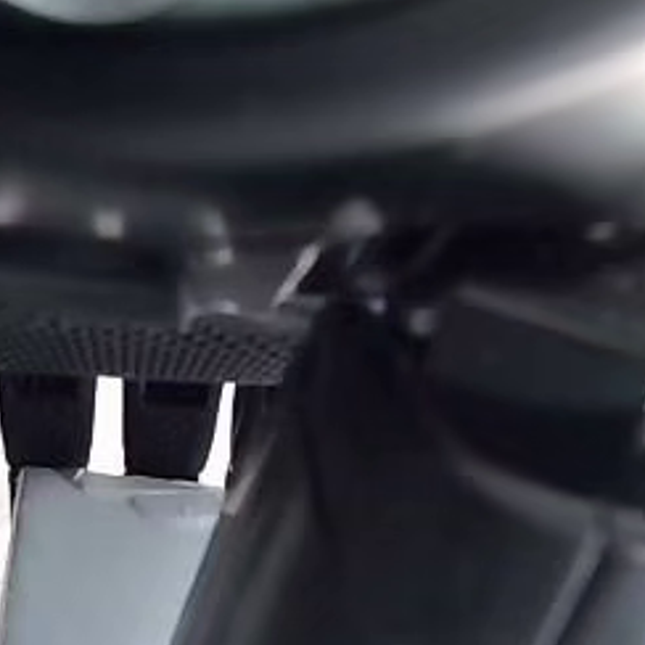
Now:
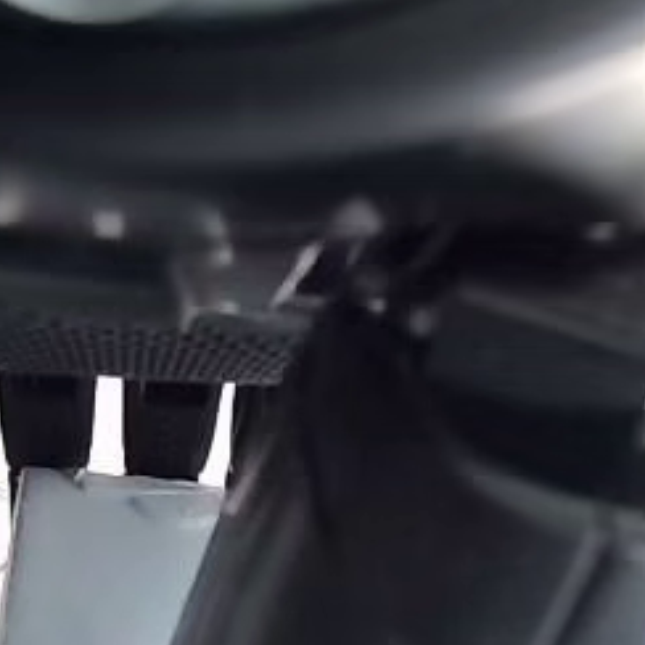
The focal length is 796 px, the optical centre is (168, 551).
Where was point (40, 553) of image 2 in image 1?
moved
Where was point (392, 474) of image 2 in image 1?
on the gripper
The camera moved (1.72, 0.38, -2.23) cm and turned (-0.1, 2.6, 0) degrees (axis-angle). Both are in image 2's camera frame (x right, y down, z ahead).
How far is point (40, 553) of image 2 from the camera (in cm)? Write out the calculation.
Match in image 1: it moved, so can't triangulate
Estimated depth: about 11.1 cm
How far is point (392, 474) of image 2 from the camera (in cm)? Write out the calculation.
Match in image 1: it moves with the camera, so can't triangulate
Estimated depth: about 5.2 cm
